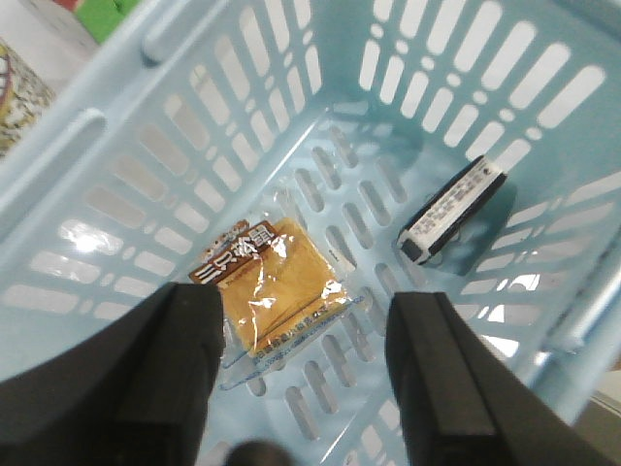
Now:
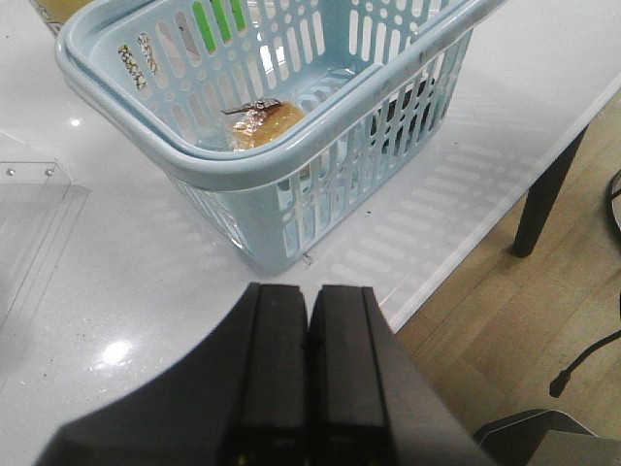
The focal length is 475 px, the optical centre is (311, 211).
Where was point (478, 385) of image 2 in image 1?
hidden
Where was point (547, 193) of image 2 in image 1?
hidden
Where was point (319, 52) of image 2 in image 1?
[314, 91]
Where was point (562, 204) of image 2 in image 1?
hidden
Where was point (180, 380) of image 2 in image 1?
on the gripper
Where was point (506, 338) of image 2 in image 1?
hidden
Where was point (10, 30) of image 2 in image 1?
out of view
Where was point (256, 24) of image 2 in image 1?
[223, 119]
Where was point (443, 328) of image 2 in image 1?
hidden
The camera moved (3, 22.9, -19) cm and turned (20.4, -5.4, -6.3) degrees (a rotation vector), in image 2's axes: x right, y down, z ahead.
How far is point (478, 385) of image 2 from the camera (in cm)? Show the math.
Same point in image 1: hidden, so can't triangulate
Depth by eye ~ 107.7 cm
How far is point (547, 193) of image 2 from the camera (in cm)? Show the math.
Same point in image 1: hidden, so can't triangulate
Depth by eye ~ 100.7 cm
